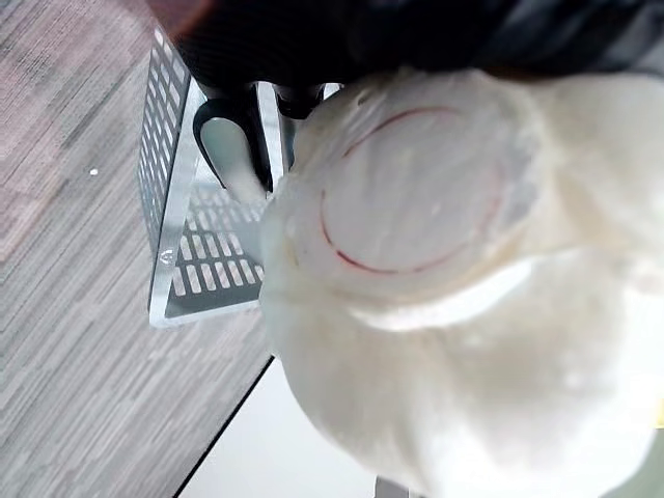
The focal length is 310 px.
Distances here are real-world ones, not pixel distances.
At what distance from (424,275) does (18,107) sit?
690 mm

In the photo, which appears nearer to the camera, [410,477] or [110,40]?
[410,477]

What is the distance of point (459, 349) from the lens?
0.063 metres

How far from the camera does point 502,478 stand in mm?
62

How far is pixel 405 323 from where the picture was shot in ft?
0.212

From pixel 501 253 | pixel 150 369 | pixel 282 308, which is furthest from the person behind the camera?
pixel 150 369

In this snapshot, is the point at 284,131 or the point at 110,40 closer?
the point at 284,131

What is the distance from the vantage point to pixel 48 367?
802mm

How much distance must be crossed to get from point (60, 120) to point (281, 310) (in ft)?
2.218

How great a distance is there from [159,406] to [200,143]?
1579 mm

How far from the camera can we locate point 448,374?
6.2 centimetres

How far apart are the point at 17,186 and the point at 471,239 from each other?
751mm

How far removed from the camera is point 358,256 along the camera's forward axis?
0.071m

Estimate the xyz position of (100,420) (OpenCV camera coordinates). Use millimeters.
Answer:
(-821, 552, 1061)

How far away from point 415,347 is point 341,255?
26 millimetres

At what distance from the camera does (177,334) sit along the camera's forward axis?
1148 mm

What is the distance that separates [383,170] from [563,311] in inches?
1.74

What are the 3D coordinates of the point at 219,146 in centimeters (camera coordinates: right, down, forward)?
(-3.6, -3.2, 9.1)

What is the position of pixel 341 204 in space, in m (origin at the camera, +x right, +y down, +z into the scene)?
(0.000, -0.012, 0.074)

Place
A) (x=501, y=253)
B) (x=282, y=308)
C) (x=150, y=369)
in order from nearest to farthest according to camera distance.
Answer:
(x=501, y=253), (x=282, y=308), (x=150, y=369)

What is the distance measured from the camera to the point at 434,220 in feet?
0.206

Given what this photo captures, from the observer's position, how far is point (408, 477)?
6.7 cm

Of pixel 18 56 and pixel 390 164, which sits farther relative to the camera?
pixel 18 56
